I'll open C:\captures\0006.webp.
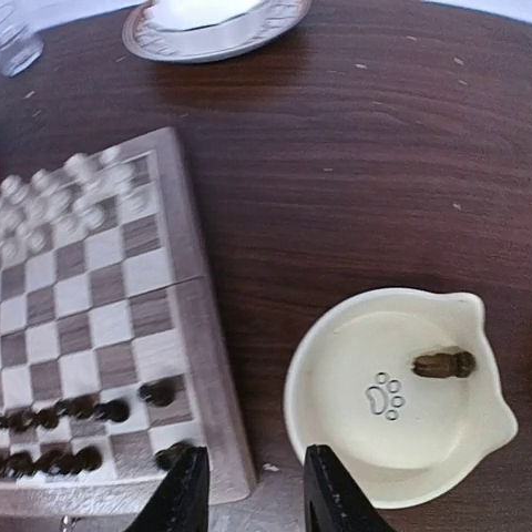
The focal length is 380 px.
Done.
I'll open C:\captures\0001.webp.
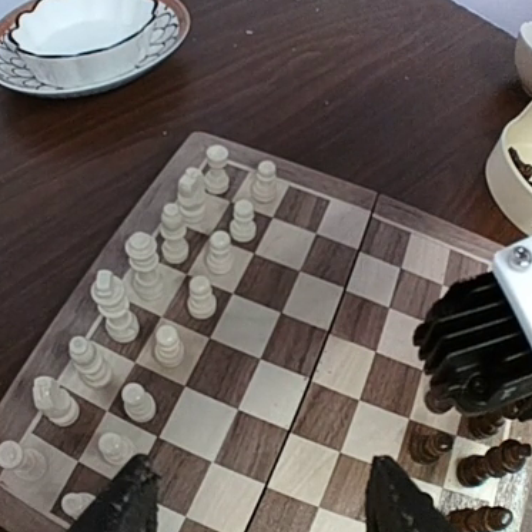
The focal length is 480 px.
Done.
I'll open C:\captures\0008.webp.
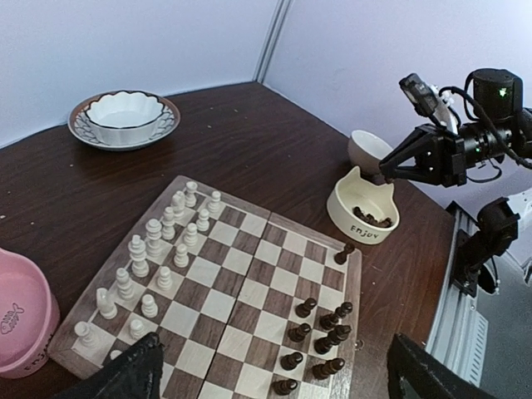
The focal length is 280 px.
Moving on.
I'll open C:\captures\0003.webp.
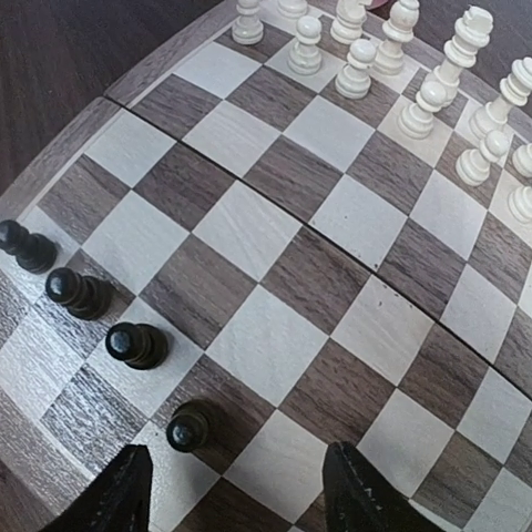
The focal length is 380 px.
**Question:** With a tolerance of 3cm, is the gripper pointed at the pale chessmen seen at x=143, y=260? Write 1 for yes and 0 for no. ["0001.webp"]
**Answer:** 0

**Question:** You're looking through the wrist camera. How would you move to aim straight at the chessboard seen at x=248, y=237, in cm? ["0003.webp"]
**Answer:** right: 0.4cm and up: 4.1cm

